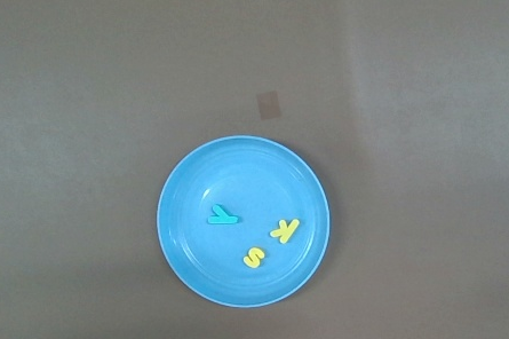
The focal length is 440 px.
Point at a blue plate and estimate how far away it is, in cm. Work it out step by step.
Location: (196, 254)
Edge pixels: (204, 143), (282, 298)
Span in pixels = √((282 - 204)² + (298 - 143)²) = 174 px
Real span ≈ 19.9 cm
Depth = focal length · real span / span in pixels = 440 · 19.9 / 174 = 50.3 cm
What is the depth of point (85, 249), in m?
0.534
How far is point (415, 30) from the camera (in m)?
0.506
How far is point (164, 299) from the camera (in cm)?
54.3
